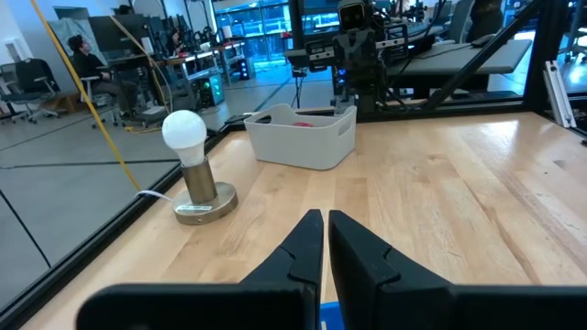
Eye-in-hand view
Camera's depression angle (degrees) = 26°
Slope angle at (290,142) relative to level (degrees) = 87°
